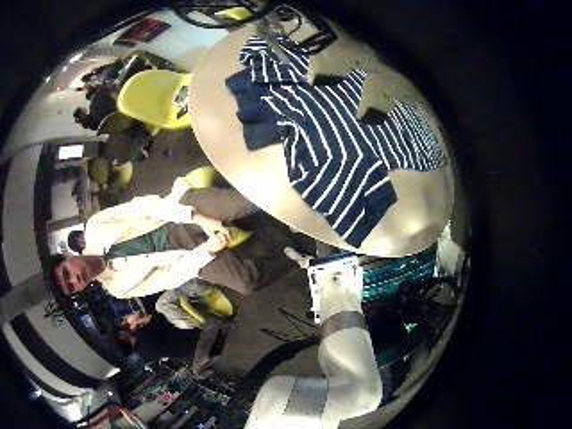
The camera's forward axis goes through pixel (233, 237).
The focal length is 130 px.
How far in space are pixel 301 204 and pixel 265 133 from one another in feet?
0.487

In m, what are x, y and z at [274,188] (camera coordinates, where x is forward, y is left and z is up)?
(0.242, -0.079, 0.095)

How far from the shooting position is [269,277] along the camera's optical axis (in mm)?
620

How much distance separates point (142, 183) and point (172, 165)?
0.820 m

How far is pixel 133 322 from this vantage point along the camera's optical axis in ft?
3.163

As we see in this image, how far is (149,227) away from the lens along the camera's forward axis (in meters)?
0.578

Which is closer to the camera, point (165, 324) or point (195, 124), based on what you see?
point (195, 124)

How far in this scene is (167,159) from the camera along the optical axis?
1.419 meters

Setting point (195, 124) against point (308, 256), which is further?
point (308, 256)

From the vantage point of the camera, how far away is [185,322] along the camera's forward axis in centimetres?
99.4

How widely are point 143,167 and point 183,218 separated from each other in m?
1.885

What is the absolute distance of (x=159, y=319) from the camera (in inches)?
40.34

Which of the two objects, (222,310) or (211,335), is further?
(222,310)

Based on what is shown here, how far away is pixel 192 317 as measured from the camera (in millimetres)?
1070

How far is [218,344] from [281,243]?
1105mm

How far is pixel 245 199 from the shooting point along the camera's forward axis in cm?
55.8

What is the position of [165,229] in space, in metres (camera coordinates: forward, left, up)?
(0.636, 0.343, 0.042)
